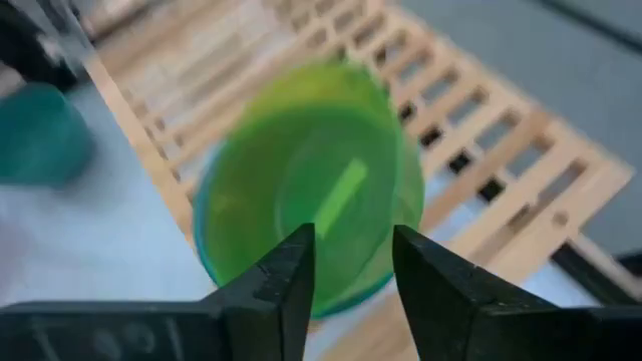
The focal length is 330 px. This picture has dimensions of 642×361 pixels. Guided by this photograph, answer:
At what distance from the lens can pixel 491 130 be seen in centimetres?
23.0

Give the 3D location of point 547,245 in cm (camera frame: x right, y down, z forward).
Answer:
(13.3, 3.7, 19.3)

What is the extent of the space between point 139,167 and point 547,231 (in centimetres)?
51.2

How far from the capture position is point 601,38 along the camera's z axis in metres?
1.35

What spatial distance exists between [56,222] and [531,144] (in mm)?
599

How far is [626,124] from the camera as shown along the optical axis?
119.5cm

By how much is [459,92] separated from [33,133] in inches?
24.15

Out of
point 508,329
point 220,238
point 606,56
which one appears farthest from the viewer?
point 606,56

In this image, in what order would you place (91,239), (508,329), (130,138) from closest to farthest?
(508,329) < (130,138) < (91,239)

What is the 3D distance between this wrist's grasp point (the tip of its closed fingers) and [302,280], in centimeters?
3.4

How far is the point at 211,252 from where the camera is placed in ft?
0.54

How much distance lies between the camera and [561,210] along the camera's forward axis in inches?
7.85

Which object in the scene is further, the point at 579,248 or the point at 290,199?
the point at 579,248

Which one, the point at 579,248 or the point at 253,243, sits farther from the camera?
the point at 579,248

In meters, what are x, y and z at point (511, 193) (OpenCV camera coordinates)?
(0.119, 0.007, 0.208)

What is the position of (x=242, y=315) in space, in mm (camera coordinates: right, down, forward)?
(-11, 17, 42)

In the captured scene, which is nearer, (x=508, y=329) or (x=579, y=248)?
(x=508, y=329)

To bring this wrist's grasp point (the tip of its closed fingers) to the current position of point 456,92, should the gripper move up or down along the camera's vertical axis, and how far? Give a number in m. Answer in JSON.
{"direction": "up", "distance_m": 0.085}

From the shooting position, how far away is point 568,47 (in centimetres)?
135.7

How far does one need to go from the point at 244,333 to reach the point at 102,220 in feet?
1.72

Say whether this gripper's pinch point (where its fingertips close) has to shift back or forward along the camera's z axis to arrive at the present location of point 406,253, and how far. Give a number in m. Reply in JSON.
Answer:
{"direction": "back", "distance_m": 0.021}

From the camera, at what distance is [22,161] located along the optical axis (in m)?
0.49

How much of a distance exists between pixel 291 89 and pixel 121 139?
45.0 cm

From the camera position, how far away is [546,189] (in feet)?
0.69

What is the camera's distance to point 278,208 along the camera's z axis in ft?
0.65

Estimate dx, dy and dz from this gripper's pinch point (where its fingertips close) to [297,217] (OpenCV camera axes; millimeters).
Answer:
(-27, 2, 83)

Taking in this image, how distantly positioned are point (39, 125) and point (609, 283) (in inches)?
30.45
